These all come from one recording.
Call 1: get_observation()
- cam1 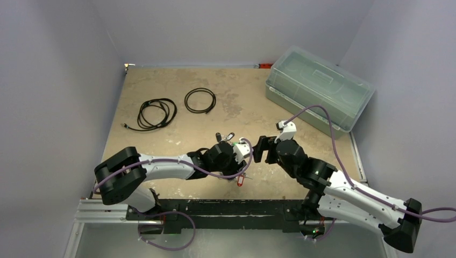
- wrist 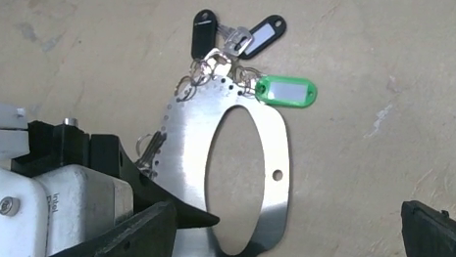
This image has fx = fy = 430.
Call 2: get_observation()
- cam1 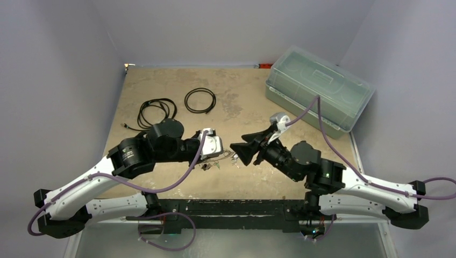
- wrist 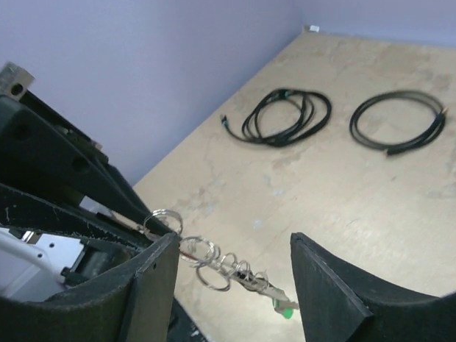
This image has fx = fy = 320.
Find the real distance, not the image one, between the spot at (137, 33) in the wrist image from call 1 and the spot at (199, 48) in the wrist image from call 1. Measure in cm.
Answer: 7.5
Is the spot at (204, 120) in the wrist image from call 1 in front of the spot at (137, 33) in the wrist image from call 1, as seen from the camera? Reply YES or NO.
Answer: YES
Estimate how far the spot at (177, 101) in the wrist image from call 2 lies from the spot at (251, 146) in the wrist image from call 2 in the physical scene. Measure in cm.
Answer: 23.0
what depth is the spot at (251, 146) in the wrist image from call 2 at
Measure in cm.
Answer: 67.9
